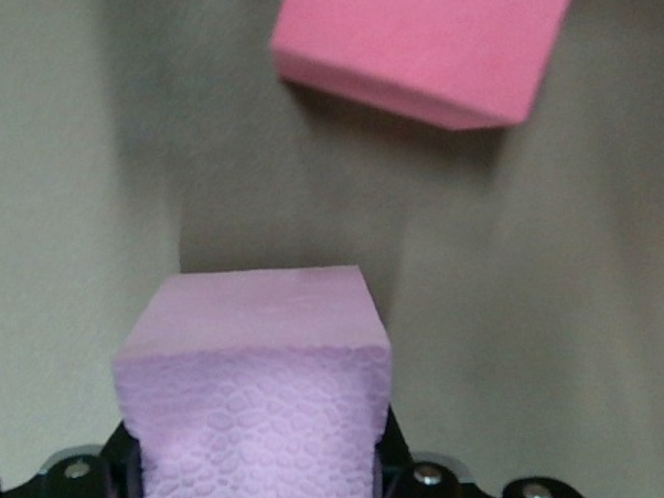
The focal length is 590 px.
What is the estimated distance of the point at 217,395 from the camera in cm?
12.5

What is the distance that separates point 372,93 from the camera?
15.8cm

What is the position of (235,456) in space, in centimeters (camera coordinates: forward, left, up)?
(12.8, 2.1, -4.4)

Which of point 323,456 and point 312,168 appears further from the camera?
point 312,168

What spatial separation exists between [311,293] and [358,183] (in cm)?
4.7

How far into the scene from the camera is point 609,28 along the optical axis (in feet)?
0.61

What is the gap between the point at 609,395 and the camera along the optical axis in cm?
21.1

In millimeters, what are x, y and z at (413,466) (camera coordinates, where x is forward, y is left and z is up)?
(124, -16, -44)

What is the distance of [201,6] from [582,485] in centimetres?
20.8

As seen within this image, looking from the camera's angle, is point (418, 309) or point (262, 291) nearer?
point (262, 291)

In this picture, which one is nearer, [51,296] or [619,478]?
[51,296]

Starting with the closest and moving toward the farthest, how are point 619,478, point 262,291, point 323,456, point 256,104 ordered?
point 323,456
point 262,291
point 256,104
point 619,478

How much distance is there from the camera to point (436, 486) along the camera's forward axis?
0.377 feet

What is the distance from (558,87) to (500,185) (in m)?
0.04

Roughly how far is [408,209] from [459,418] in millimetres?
75

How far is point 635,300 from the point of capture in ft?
0.67

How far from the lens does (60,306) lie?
0.629 ft

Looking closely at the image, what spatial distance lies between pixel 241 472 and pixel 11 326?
110 millimetres

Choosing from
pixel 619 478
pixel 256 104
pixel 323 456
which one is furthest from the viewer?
pixel 619 478

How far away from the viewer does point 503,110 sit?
0.13 m

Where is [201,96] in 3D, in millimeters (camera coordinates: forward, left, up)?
(182, 41, 48)

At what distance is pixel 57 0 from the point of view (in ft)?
0.57

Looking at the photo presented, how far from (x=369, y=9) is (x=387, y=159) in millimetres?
71
